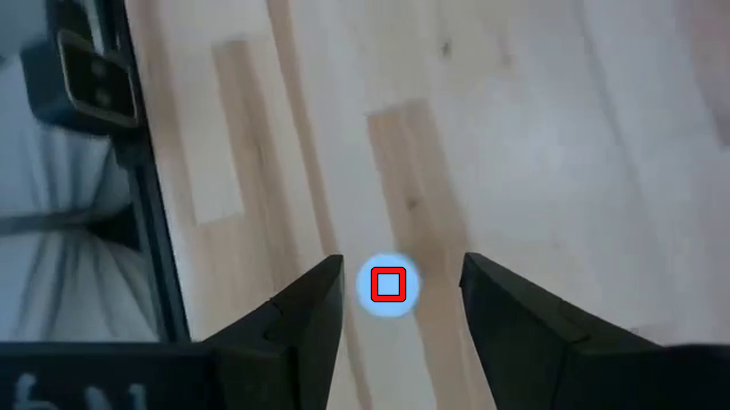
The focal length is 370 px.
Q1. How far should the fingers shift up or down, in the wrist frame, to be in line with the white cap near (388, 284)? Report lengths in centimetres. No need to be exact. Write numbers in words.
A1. Down by three centimetres

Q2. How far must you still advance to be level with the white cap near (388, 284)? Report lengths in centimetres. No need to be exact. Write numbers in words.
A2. Four centimetres

